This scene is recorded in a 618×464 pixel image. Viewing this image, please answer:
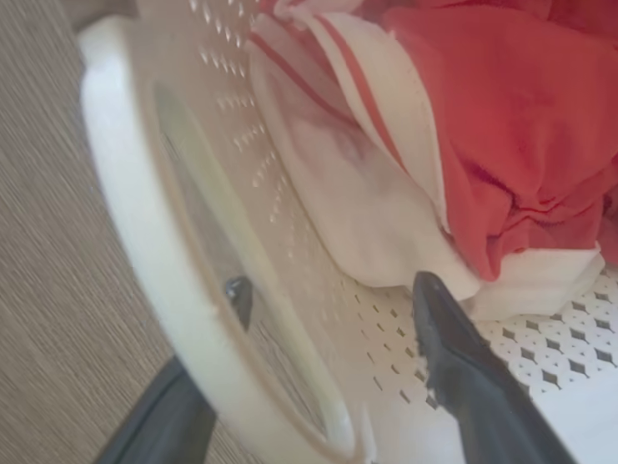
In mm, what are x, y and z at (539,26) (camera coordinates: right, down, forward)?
(86, -77, 144)

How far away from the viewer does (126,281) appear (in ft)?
0.82

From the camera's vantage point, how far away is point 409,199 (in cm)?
15.0

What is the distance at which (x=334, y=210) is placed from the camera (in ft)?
0.52

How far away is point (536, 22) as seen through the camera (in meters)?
0.14

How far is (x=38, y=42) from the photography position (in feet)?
0.70

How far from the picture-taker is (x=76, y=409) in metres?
0.27

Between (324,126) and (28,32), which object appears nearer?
(324,126)

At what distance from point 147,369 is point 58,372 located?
0.05 m

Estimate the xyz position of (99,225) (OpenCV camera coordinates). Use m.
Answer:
(-0.119, -0.004, 0.241)

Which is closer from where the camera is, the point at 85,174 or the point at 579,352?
the point at 579,352

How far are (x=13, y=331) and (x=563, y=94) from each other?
0.32m

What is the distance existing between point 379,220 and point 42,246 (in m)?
0.20

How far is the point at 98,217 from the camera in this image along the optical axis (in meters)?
0.24

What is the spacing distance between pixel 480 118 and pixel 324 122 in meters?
0.06

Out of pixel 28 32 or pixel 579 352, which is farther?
pixel 28 32

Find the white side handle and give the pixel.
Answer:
(146, 222)

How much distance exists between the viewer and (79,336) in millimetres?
258
